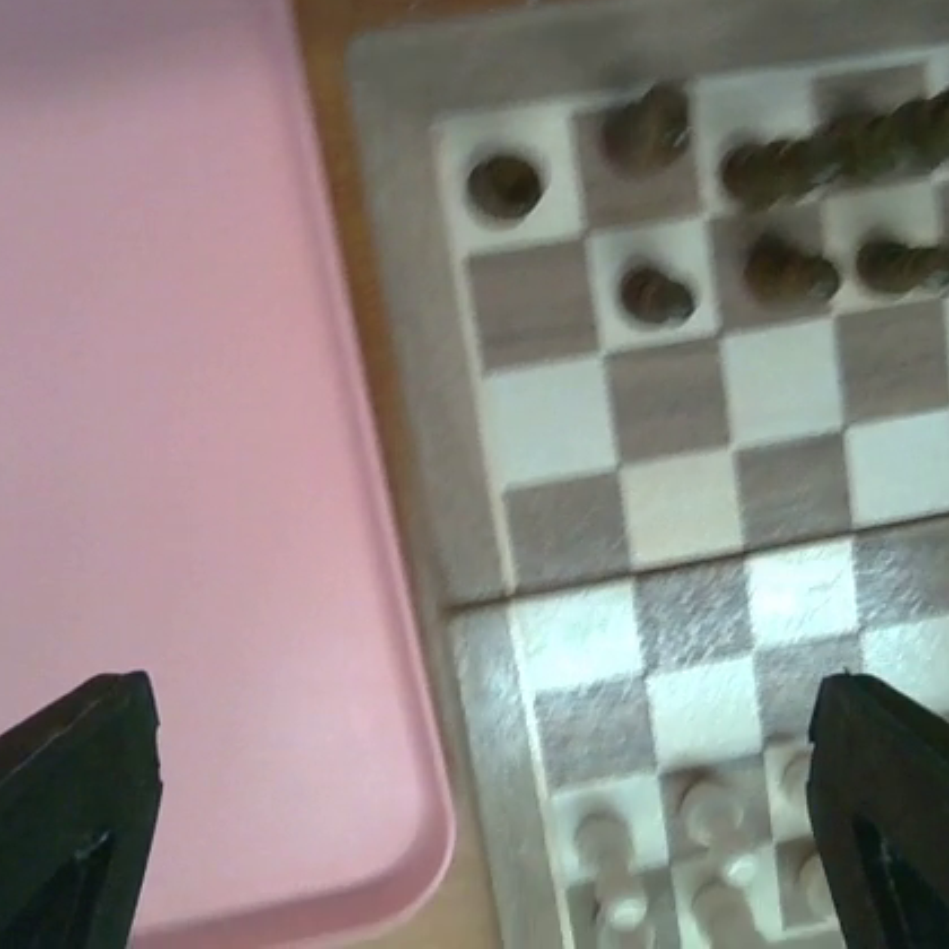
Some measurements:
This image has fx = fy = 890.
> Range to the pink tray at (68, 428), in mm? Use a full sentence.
In camera coordinates, the pink tray at (68, 428) has a depth of 237 millimetres.
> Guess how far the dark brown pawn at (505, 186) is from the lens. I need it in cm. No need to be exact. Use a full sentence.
Seen from the camera, the dark brown pawn at (505, 186) lies at a depth of 21 centimetres.
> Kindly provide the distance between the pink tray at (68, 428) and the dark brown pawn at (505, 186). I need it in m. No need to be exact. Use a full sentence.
The pink tray at (68, 428) and the dark brown pawn at (505, 186) sit about 0.13 metres from each other.
